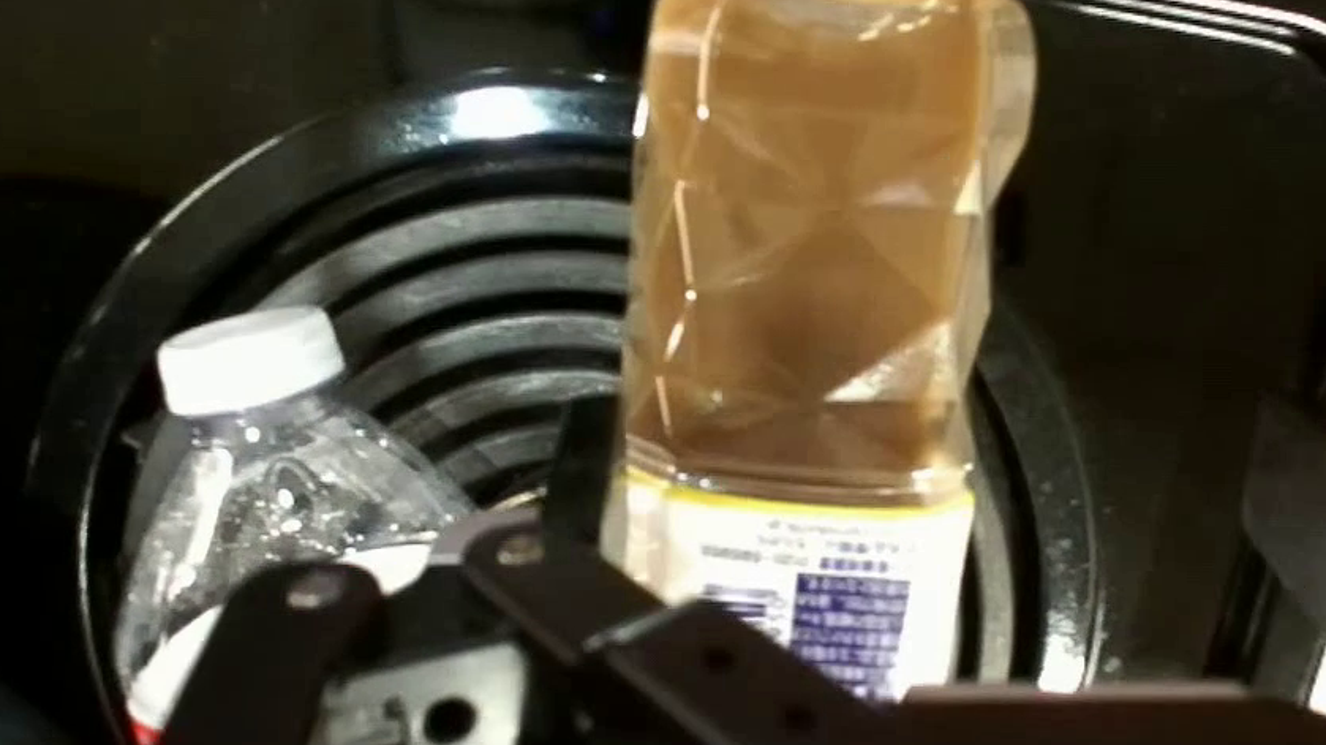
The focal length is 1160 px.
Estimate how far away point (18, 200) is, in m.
0.240
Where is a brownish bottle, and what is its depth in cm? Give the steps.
Location: (838, 81)
Opposite edges: (631, 298), (974, 348)
Size in pixels = sqrt((974 - 631)^2 + (348 - 298)^2) = 347 px
Actual size ≈ 5.9 cm
Depth = focal length * actual size / size in pixels = 1160 * 5.9 / 347 = 19.7 cm
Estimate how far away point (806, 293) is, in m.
0.189
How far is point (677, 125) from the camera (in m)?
0.189
